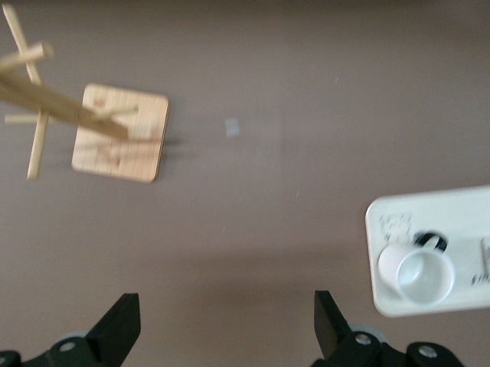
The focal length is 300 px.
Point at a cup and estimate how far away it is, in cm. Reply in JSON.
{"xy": [419, 271], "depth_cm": 55.3}
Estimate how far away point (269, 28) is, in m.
0.555
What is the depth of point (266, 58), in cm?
55.5
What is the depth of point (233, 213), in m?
0.556
